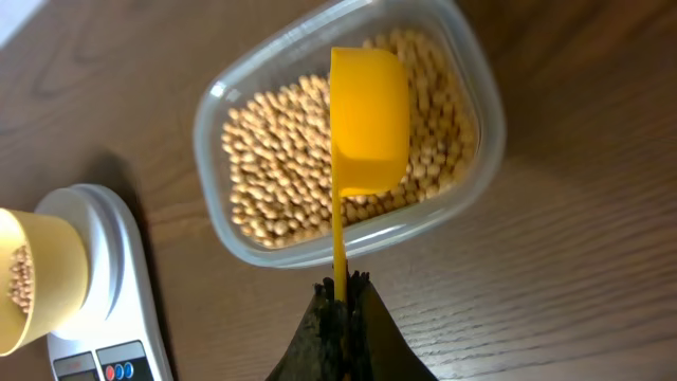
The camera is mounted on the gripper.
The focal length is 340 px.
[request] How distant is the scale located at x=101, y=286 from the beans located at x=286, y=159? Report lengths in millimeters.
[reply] 220mm
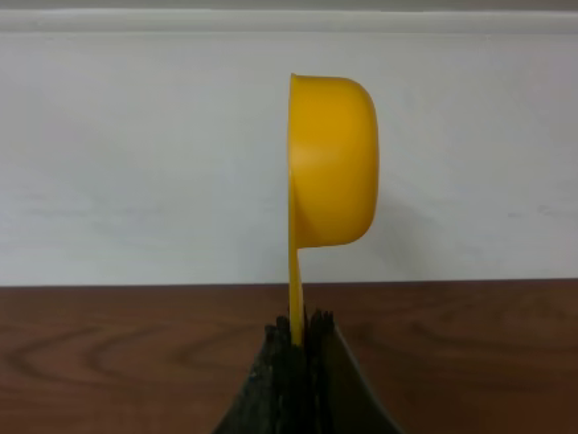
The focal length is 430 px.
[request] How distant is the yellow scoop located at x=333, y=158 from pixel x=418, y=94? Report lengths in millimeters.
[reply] 344mm
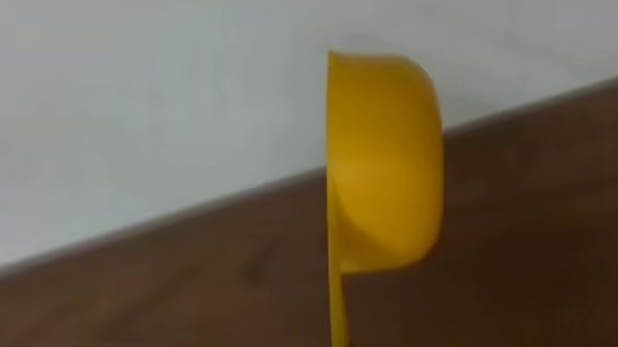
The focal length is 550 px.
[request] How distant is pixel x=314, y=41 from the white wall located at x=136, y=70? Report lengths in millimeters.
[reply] 137mm
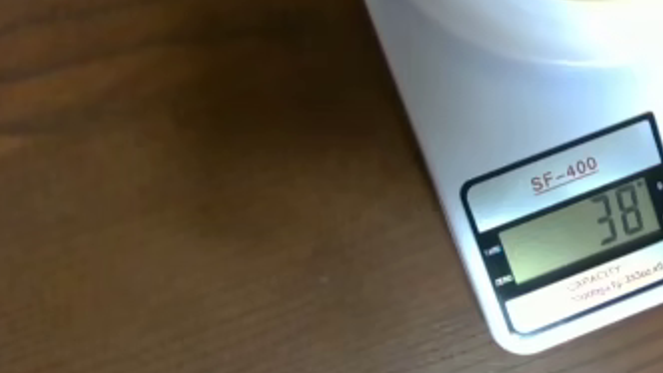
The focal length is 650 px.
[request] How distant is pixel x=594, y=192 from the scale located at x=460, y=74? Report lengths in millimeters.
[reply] 57mm
